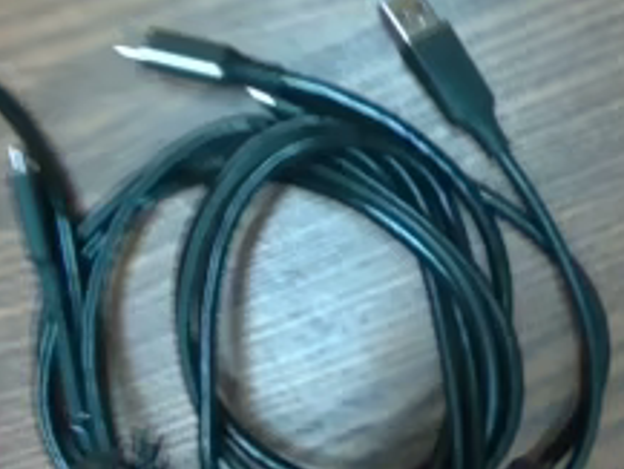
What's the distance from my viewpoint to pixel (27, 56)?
25.9 cm
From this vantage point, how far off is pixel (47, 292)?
25.1 cm
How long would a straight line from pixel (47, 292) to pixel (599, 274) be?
14.5 cm
